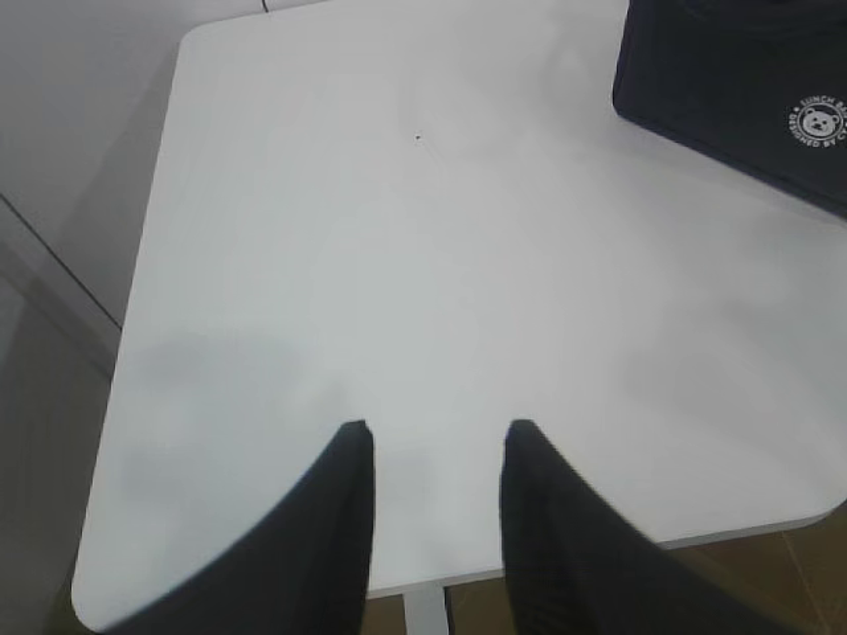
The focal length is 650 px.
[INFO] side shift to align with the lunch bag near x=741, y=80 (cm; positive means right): 18
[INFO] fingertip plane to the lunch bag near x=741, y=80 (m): 0.30
